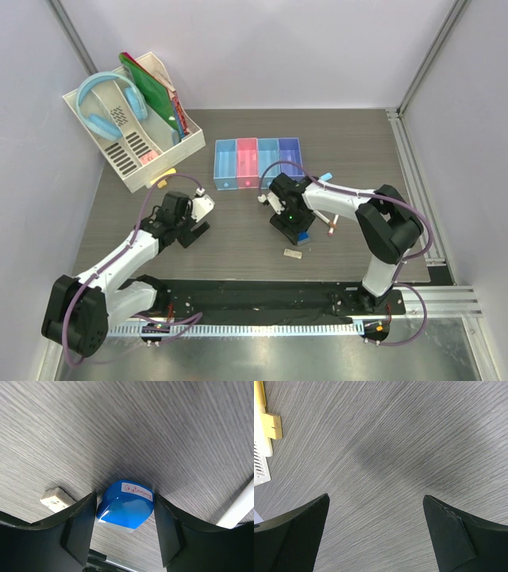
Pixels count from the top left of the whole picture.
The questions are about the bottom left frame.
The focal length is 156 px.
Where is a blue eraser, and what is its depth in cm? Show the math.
Pixel: (125, 509)
Opposite edges: (101, 497), (150, 515)
Size in pixels = sqrt((150 - 101)^2 + (515 - 497)^2) = 52 px
Actual size ≈ 4.6 cm
Depth = focal length * actual size / size in pixels = 156 * 4.6 / 52 = 13.8 cm
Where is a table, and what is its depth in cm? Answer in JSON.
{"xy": [166, 425], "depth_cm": 9.8}
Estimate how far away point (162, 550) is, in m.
0.108
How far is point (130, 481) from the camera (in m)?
0.133
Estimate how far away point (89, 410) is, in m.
0.093
